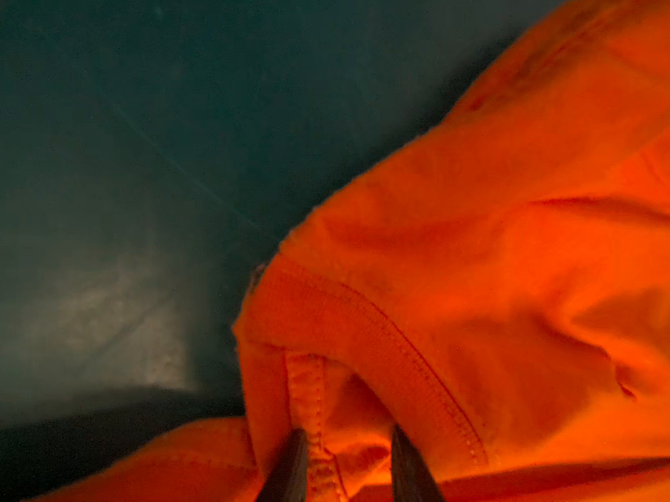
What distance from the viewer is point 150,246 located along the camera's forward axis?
0.073 metres

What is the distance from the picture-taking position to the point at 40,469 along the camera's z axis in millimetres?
83

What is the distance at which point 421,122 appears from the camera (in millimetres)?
81

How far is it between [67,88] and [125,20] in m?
0.018

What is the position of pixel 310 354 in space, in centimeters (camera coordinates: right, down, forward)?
(-0.7, 2.9, 8.4)

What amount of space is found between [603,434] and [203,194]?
0.182 m

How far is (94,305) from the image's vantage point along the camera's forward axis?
0.074 meters

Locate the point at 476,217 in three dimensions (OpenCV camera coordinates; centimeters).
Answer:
(4.5, -1.0, 8.8)

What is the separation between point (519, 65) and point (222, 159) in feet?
0.291

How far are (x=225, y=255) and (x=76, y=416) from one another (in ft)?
0.198

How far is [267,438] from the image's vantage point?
83 mm

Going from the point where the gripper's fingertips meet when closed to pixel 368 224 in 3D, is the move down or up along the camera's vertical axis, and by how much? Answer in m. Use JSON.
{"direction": "up", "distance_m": 0.062}

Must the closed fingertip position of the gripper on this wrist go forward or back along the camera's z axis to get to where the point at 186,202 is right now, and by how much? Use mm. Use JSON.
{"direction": "back", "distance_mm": 19}

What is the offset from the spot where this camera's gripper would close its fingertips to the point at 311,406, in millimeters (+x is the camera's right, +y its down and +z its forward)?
(-12, -10, -7)

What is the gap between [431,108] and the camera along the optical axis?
81 millimetres

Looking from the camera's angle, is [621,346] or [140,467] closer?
[140,467]

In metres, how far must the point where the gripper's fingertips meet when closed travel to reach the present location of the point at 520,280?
0.076

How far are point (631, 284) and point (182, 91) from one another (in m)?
0.165

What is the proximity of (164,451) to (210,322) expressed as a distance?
0.039m

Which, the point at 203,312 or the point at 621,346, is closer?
the point at 203,312

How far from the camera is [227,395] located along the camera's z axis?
9.0 centimetres

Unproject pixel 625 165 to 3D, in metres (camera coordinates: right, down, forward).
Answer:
(0.103, -0.028, 0.095)

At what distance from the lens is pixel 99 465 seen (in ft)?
0.283

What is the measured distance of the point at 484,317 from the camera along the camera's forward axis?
9.3 centimetres

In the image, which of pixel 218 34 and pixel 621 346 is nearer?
pixel 218 34
